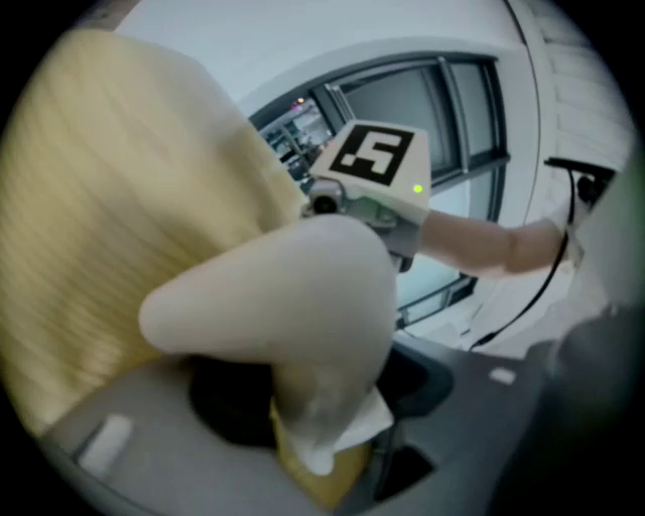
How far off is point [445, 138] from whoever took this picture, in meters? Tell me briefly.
From the lens, point [445, 138] is about 0.787 m away.

